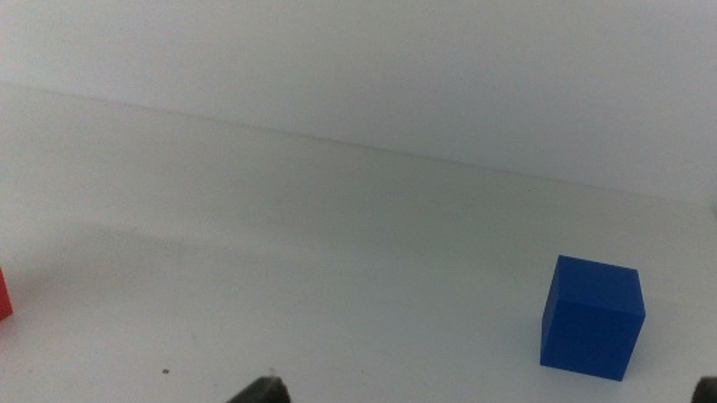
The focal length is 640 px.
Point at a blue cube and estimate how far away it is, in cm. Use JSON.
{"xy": [593, 316], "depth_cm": 35.9}
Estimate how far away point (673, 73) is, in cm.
56.6
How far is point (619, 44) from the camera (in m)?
0.559
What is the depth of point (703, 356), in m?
0.417
